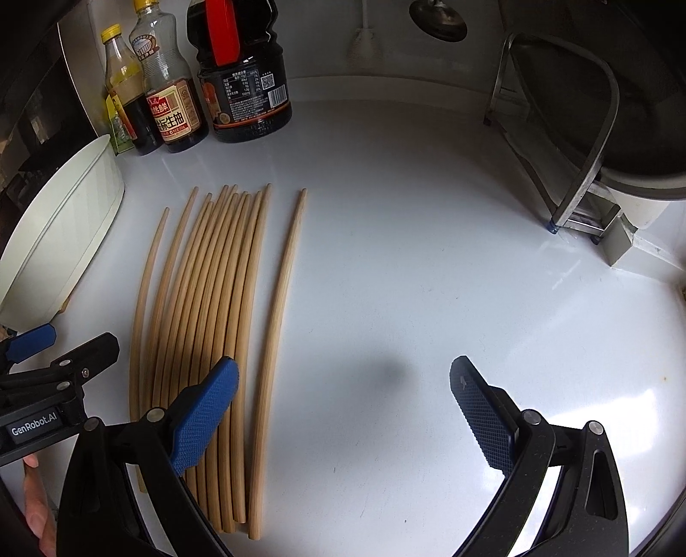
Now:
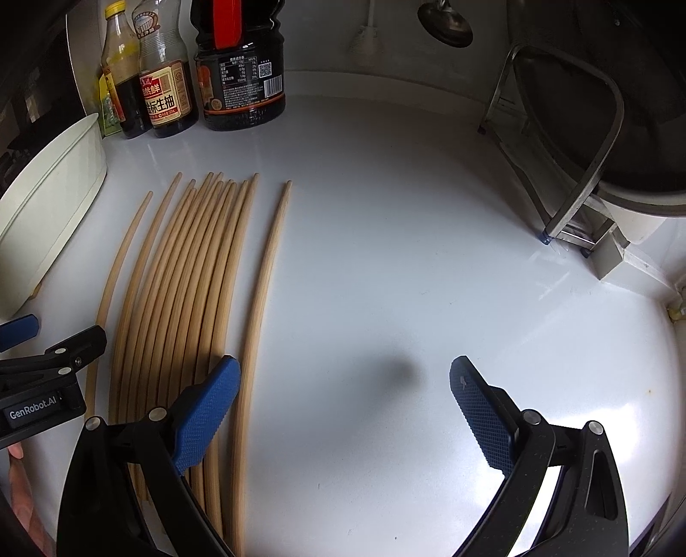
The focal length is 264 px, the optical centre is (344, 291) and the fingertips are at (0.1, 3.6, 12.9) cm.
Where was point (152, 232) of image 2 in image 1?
[176, 244]
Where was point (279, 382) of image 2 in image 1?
[297, 381]
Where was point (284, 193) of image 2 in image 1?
[300, 201]
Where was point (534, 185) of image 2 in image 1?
[539, 174]
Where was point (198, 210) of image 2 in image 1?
[216, 221]
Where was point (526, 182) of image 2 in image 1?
[532, 171]
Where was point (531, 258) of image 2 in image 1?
[540, 249]
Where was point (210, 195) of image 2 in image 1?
[227, 207]
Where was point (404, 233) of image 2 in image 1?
[411, 232]
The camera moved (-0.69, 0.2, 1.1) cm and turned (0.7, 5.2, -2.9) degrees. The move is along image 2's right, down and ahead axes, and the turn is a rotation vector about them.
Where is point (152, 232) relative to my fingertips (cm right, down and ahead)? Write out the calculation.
Match in image 1: (176, 244)
Lens distortion: too large to triangulate
Estimated depth ≈ 15.4 cm
Right of the camera ≈ -14.2 cm
Down from the camera ≈ -4.4 cm
From the fingertips = (right, down, depth) - fingertips = (-14.2, -4.4, 15.4) - (0.1, 3.6, 12.9) = (-14.3, -8.0, 2.5) cm
Would the fingertips close on that exact spot? no
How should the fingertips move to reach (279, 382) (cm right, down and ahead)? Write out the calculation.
Match in image 1: (297, 381)
Lens distortion: too large to triangulate
Estimated depth ≈ 11.8 cm
Right of the camera ≈ -3.1 cm
Down from the camera ≈ 4.3 cm
From the fingertips = (right, down, depth) - fingertips = (-3.1, 4.3, 11.8) - (0.1, 3.6, 12.9) = (-3.2, 0.7, -1.1) cm
Would the fingertips close on that exact spot? maybe
